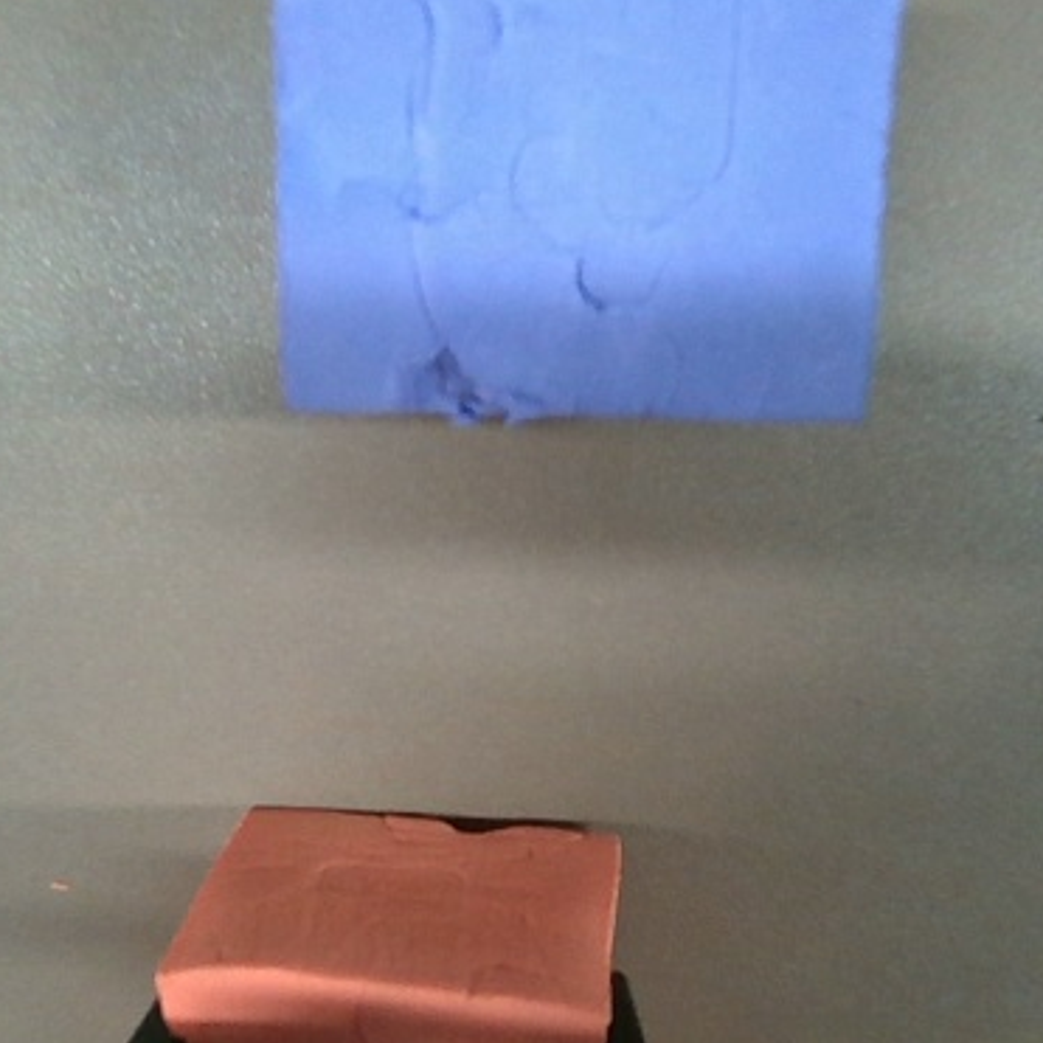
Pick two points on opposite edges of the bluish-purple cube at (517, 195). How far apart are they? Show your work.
Real size ~ 6.1 cm
Edge pixels: (276, 195), (884, 195)
Size in the image = 884 - 276 = 608 px
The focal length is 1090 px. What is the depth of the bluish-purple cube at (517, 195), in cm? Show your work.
Distance from the camera = focal length * real size / size in the image = 1090 * 6.1 / 608 = 10.9 cm
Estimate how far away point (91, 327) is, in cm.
16.7
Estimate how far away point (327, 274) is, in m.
0.110
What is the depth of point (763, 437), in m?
0.171
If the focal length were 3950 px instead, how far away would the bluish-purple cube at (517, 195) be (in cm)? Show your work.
Distance from the camera = focal length * real size / size in the image = 3950 * 6.1 / 608 = 39.6 cm
